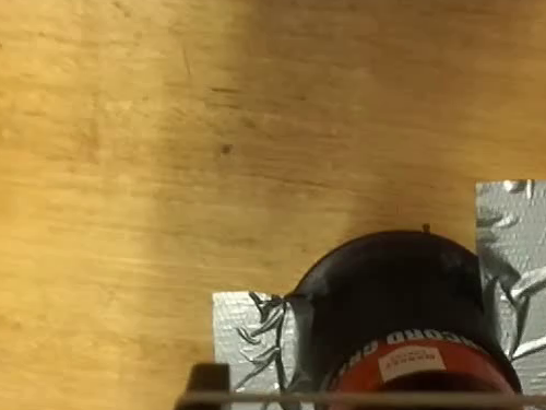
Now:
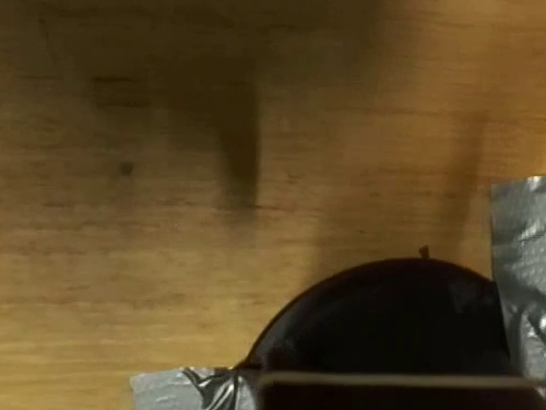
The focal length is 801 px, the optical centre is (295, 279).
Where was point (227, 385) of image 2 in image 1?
[278, 308]
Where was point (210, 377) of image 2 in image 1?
[267, 301]
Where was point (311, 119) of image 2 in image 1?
[352, 127]
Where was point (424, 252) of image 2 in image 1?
[426, 227]
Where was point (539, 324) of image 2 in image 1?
[511, 291]
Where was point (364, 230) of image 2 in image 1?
[384, 207]
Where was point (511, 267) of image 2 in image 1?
[490, 246]
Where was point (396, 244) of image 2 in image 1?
[407, 220]
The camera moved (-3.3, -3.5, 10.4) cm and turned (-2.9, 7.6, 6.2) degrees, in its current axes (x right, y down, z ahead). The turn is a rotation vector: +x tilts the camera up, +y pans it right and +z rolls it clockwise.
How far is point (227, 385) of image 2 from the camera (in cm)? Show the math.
Same point in image 1: (278, 308)
Lens distortion: small
Without the rotation = (278, 308) rotated by (2.9, -7.6, -6.2) degrees = (172, 275)
Parallax in y = 275 - 385 = -110 px
Pixels from centre = 275 - 279 = -4 px
Depth = (focal length * move down - pixels from centre * move ahead) / parallax = (801 * (-3.5) - (-4) * 10.4) / (-110) = (-2803.5 - (-41.6)) / (-110) = -2761.9 / (-110) = 25.1 cm
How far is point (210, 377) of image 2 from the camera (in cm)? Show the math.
Same point in image 1: (267, 301)
Lens distortion: small
Without the rotation = (267, 301) rotated by (2.9, -7.6, -6.2) degrees = (160, 269)
Parallax in y = 269 - 377 = -108 px
Pixels from centre = 269 - 279 = -10 px
Depth = (focal length * move down - pixels from centre * move ahead) / parallax = (801 * (-3.5) - (-10) * 10.4) / (-108) = (-2803.5 - (-104)) / (-108) = -2699.5 / (-108) = 25.0 cm
